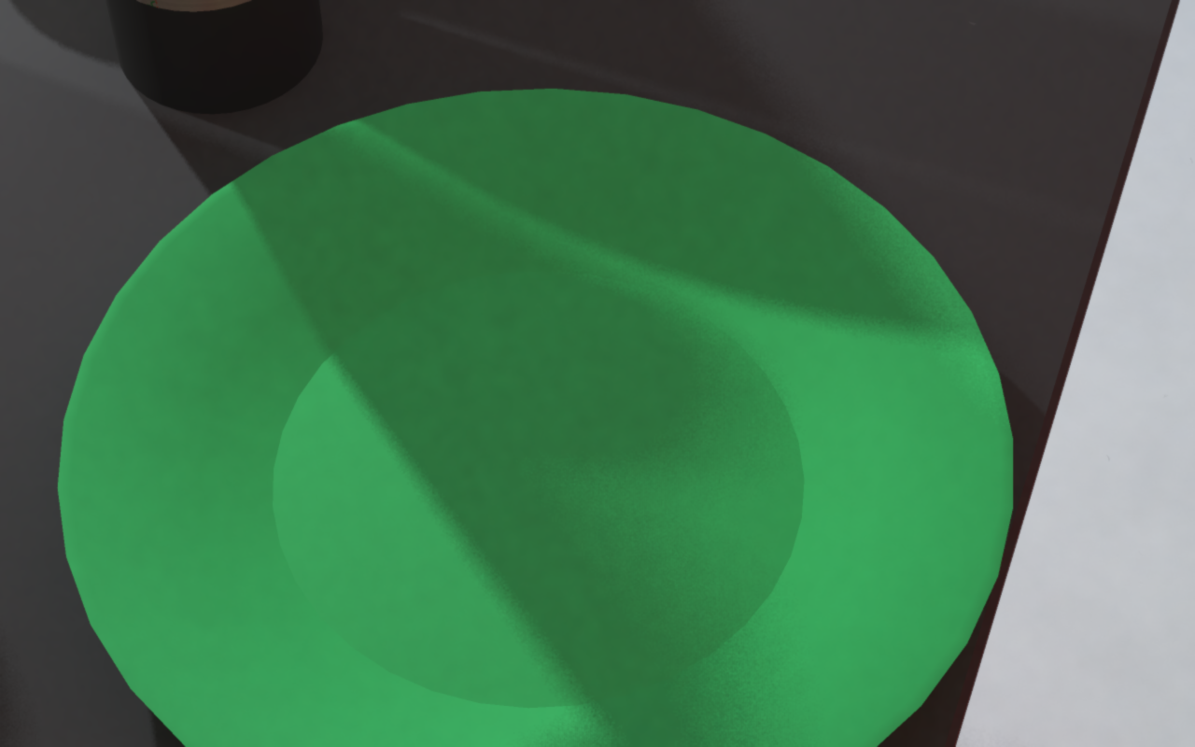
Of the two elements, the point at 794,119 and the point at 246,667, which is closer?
the point at 246,667

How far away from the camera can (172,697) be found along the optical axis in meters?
0.52

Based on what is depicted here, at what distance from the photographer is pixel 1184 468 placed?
1330 mm

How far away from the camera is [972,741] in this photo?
1222 mm

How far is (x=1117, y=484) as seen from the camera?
1.32 meters

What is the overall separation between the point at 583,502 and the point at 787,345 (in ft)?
0.23

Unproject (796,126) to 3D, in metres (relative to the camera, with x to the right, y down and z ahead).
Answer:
(0.057, -0.070, 0.660)

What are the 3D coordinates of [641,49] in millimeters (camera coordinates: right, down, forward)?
(13, -95, 679)

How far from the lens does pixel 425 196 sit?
2.053ft

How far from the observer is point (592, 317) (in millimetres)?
612

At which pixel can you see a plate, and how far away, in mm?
(536, 443), 587 mm

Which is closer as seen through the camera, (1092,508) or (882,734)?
(882,734)

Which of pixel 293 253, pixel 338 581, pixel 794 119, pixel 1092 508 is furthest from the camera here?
pixel 1092 508

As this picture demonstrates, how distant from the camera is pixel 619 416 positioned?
1.944ft

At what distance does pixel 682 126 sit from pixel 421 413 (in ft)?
0.36

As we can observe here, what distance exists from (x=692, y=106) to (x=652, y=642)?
0.18 meters

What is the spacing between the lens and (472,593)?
0.56 m

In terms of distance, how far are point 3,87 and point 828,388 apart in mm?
257
